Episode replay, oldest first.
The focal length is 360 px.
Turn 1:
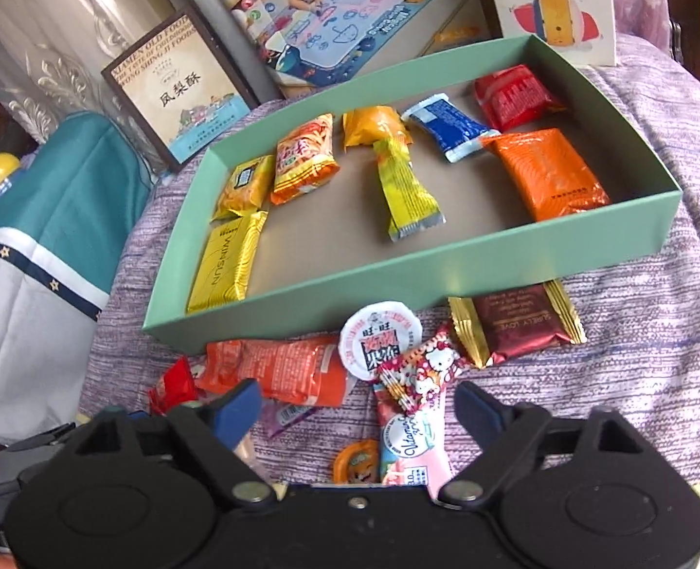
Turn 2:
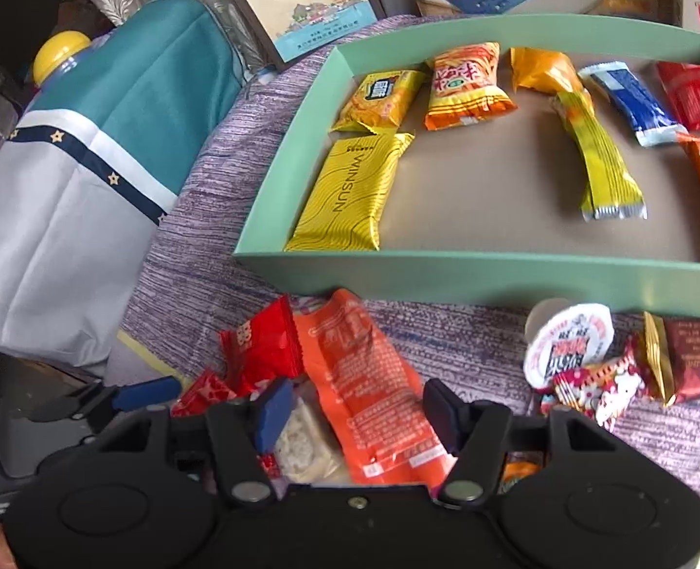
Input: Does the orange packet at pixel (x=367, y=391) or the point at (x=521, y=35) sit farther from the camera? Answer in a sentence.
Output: Of the orange packet at pixel (x=367, y=391) and the point at (x=521, y=35), the more distant from the viewpoint is the point at (x=521, y=35).
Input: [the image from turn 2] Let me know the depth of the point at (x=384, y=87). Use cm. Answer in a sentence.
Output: From where the picture was taken, the point at (x=384, y=87) is about 28.1 cm away.
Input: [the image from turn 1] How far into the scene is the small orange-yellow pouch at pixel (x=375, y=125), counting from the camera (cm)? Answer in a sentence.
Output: From where the picture was taken, the small orange-yellow pouch at pixel (x=375, y=125) is about 31.1 cm away.
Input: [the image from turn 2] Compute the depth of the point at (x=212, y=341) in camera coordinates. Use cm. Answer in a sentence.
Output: Along the camera's viewing axis, the point at (x=212, y=341) is 26.7 cm out.
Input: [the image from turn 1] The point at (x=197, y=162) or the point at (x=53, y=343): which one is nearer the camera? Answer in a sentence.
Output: For the point at (x=197, y=162) versus the point at (x=53, y=343), closer to the camera is the point at (x=53, y=343).
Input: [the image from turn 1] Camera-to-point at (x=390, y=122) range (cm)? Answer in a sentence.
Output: The depth of the point at (x=390, y=122) is 31.4 cm.
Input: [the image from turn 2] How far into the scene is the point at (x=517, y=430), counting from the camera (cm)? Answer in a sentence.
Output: The point at (x=517, y=430) has a depth from the camera of 7.9 cm.
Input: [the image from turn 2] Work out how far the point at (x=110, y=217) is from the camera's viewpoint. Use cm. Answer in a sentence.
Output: The point at (x=110, y=217) has a depth from the camera of 33.8 cm.
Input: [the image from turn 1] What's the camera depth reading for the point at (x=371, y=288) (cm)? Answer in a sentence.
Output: Along the camera's viewing axis, the point at (x=371, y=288) is 20.4 cm out.
